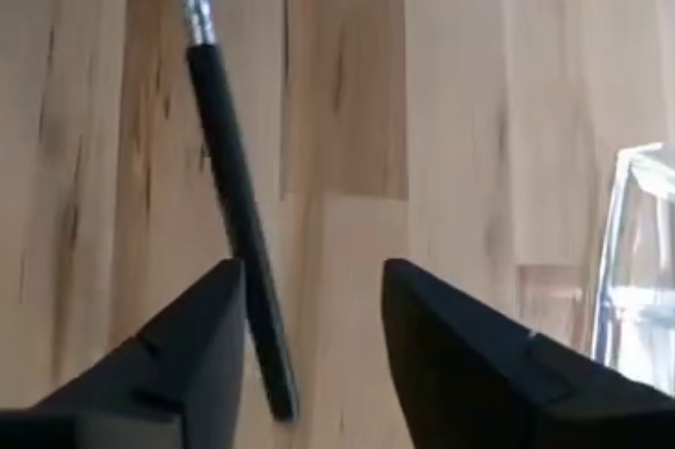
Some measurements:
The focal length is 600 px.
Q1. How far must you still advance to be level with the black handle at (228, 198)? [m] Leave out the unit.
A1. 0.022

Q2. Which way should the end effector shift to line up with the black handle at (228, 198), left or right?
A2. left

